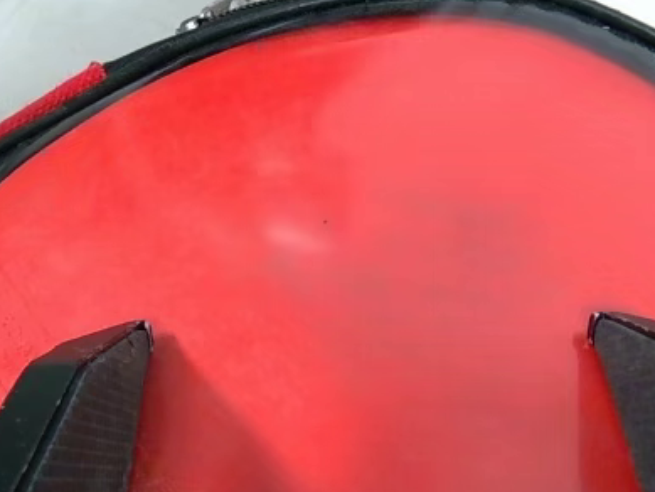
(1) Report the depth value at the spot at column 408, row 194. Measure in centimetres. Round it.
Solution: 12 centimetres.
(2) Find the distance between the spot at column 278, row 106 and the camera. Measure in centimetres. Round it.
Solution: 13 centimetres.
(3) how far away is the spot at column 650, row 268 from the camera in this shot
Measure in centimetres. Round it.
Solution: 11 centimetres.
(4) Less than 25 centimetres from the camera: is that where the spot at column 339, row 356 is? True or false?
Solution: True.
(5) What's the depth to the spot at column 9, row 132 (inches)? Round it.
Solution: 5 inches.
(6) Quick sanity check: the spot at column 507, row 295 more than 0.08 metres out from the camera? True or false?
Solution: True.
